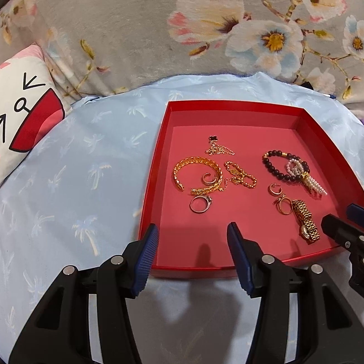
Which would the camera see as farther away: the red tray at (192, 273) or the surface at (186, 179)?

surface at (186, 179)

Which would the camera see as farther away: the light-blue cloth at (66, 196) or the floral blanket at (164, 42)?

floral blanket

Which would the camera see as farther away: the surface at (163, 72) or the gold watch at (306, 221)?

surface at (163, 72)

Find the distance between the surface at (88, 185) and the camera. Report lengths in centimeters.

21.6

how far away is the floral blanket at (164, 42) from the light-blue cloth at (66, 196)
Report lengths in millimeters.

389

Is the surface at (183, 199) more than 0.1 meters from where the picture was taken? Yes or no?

Yes.

